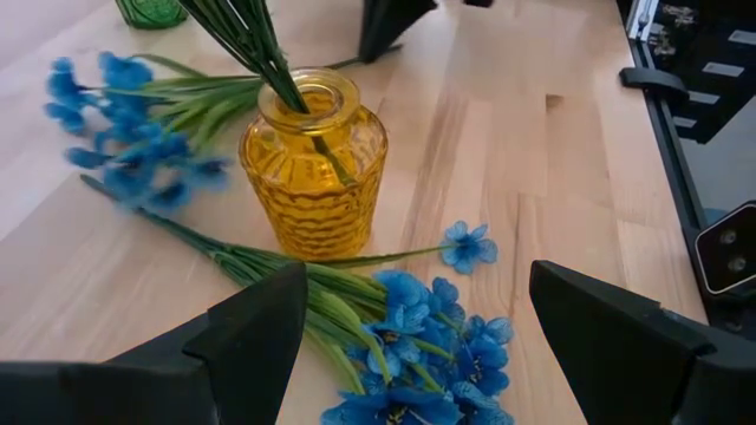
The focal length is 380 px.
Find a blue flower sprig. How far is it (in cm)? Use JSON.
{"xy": [145, 158], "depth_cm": 25.7}
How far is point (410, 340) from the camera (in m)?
0.17
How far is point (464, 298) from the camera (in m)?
0.23
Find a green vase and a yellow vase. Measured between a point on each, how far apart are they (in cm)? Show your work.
Green vase: at (150, 17), depth: about 37.7 cm
Yellow vase: at (313, 154), depth: about 17.4 cm
Difference across the image: about 26.2 cm
Depth difference = 37.7 - 17.4 = 20.3 cm
Straight-line distance = sqrt(difference across the image^2 + depth difference^2) = sqrt(26.2^2 + 20.3^2) = 33.1 cm
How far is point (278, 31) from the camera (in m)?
0.40
